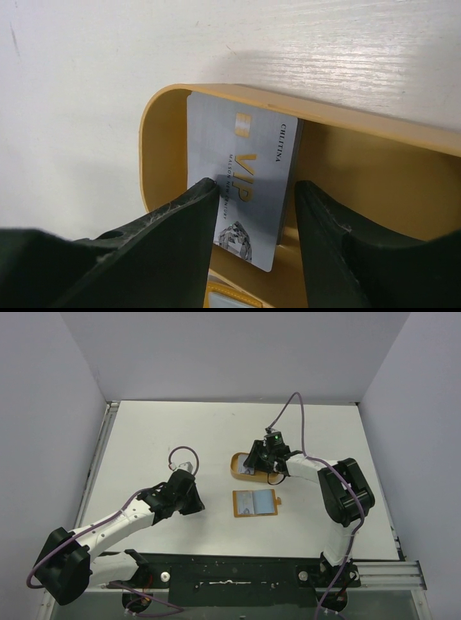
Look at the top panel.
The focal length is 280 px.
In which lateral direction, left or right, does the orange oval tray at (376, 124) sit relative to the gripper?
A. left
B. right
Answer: B
